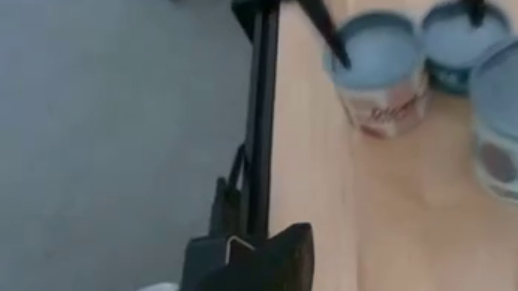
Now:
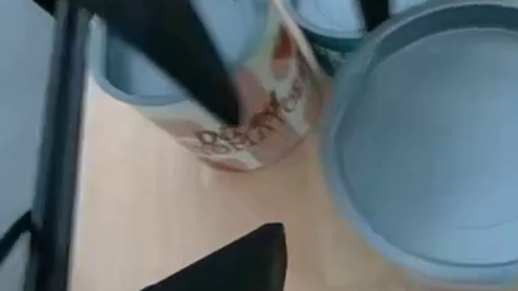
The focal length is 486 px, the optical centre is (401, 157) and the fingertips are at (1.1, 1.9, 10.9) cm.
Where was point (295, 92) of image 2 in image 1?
[423, 94]
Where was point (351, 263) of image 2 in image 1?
[441, 195]
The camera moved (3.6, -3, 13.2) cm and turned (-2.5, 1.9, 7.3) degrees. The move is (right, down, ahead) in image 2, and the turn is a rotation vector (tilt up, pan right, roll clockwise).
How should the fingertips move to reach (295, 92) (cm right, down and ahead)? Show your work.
In image 1: (423, 94)
Lens distortion: small
Without the rotation = (423, 94) rotated by (2.5, -1.9, -7.3) degrees = (397, 71)
Parallax in x = 397 − 295 = 102 px
Pixels from centre = 397 − 401 = -4 px
Depth = (focal length × move right − pixels from centre × move ahead) / parallax = (486 × 3.6 − (-4) × 13.2) / 102 = (1749.6 − (-52.8)) / 102 = 1802.4 / 102 = 17.7 cm
Right of the camera = (x − centre x) × depth / focal length = (295 − 401) × 17.7 / 486 = -3.9 cm
Down from the camera = (y − centre y) × depth / focal length = (92 − 157) × 17.7 / 486 = -2.4 cm
From the fingertips = (right, down, depth) − fingertips = (-3.9, -2.4, 17.7) − (1.1, 1.9, 10.9) = (-5.0, -4.3, 6.8) cm
Between the fingers? no
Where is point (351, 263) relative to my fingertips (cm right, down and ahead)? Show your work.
In image 1: (441, 195)
Lens distortion: small
Without the rotation = (441, 195) rotated by (2.5, -1.9, -7.3) degrees = (428, 169)
Parallax in y = 169 − 263 = -94 px
Pixels from centre = 169 − 157 = 12 px
Depth = (focal length × move down − pixels from centre × move ahead) / parallax = (486 × (-3) − 12 × 13.2) / (-94) = (-1458 − 158.4) / (-94) = -1616.4 / (-94) = 17.2 cm
Right of the camera = (x − centre x) × depth / focal length = (351 − 401) × 17.2 / 486 = -1.8 cm
Down from the camera = (y − centre y) × depth / focal length = (263 − 157) × 17.2 / 486 = 3.8 cm
From the fingertips = (right, down, depth) − fingertips = (-1.8, 3.8, 17.2) − (1.1, 1.9, 10.9) = (-2.9, 1.9, 6.3) cm
Between the fingers? no
